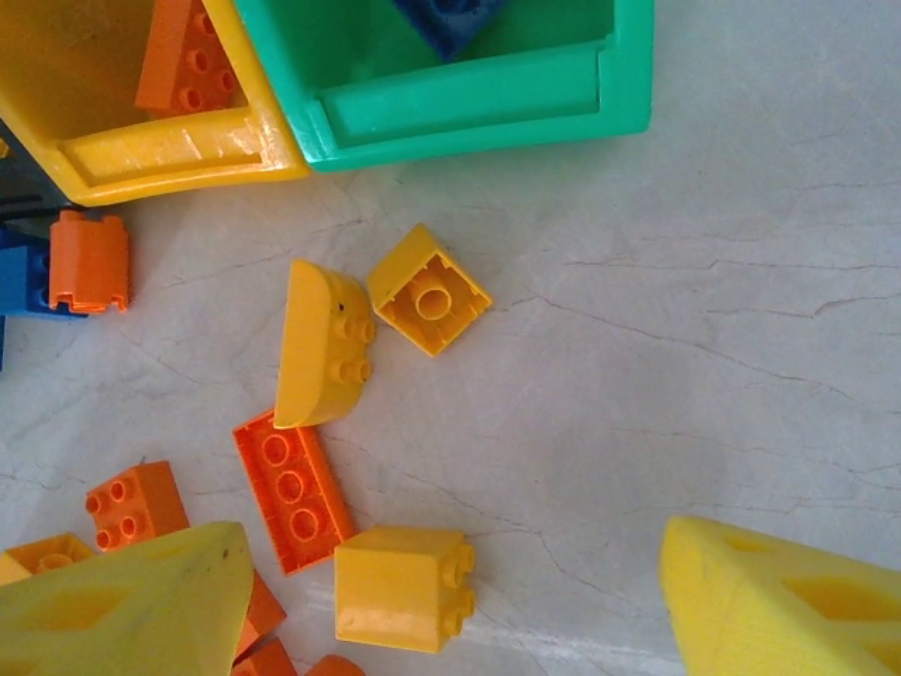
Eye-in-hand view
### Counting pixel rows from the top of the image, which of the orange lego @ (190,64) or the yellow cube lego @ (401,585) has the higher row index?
the yellow cube lego

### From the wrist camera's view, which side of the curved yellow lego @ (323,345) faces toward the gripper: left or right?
right

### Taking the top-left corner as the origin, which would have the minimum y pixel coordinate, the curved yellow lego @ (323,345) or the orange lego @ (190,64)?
the orange lego

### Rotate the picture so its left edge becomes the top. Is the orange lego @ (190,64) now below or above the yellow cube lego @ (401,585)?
above

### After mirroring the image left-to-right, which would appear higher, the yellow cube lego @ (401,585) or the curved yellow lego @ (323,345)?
the curved yellow lego

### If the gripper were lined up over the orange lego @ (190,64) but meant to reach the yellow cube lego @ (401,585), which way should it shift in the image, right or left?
right

